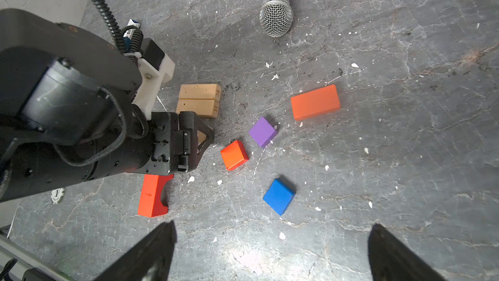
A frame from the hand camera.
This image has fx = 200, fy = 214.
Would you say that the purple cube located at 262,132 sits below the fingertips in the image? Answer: no
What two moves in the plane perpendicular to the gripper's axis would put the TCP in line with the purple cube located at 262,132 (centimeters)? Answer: 1.0 cm to the left, 5.1 cm down
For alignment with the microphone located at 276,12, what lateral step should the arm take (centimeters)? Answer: 1.0 cm to the right
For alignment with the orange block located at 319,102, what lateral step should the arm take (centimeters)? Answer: 6.4 cm to the right
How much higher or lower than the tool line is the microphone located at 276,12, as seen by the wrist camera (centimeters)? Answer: 8.8 cm up
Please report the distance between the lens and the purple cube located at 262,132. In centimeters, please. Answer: 27.2 cm
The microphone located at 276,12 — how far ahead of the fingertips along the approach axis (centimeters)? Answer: 24.4 cm
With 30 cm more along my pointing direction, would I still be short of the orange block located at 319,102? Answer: no
